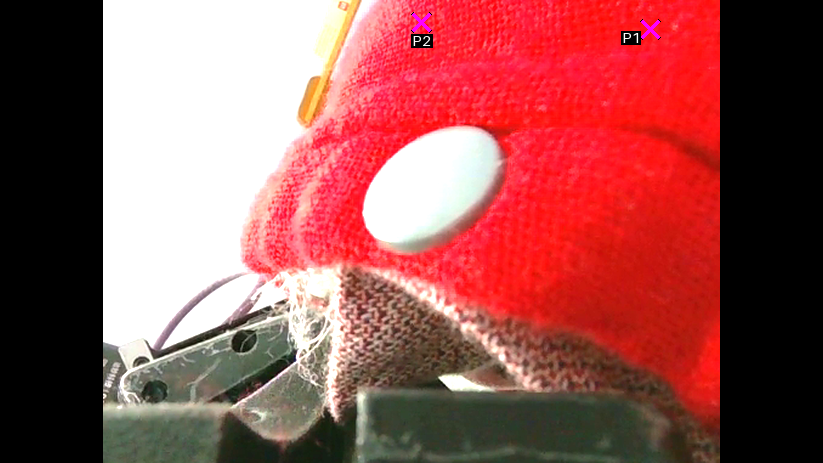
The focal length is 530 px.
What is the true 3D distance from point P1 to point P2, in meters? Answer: approx. 0.032 m
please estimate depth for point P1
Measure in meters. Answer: approx. 0.065 m
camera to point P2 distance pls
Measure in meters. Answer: approx. 0.080 m
